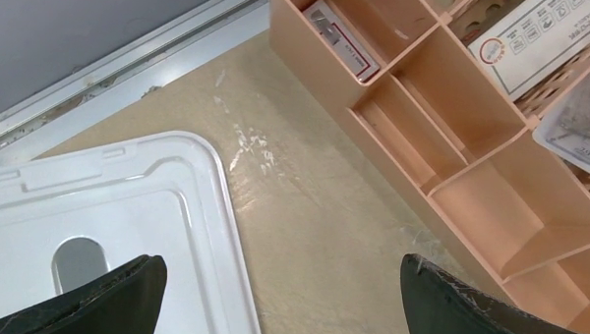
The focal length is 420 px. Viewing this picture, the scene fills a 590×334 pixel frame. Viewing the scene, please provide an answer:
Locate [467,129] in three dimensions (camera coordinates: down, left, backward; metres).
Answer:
(-0.027, -0.122, -0.299)

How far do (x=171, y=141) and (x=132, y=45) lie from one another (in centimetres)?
10.0

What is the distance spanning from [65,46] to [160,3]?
7.7cm

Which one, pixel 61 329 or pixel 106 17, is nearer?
pixel 61 329

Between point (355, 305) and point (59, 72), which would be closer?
point (355, 305)

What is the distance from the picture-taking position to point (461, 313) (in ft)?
0.296

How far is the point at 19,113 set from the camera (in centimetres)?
33.5

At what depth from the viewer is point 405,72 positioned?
0.318 m

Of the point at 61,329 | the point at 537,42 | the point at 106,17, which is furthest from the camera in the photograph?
the point at 106,17

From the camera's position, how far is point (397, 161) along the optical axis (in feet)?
1.030

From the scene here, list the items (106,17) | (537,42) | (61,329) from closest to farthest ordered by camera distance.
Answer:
(61,329) < (537,42) < (106,17)

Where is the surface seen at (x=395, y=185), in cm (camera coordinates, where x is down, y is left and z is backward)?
(1.4, -7.6, -31.5)

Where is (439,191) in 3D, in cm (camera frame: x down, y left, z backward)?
(1.7, -10.3, -29.9)

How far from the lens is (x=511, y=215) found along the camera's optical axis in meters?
0.302

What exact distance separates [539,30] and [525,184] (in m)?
0.105

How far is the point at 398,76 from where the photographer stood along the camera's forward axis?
12.69 inches

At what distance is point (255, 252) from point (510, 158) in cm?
19.0

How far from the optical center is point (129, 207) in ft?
0.974

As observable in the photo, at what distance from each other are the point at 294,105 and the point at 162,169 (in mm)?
109

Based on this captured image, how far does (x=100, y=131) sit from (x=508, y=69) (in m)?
0.297

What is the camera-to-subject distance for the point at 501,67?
0.971 feet

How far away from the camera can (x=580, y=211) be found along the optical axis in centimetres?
25.5
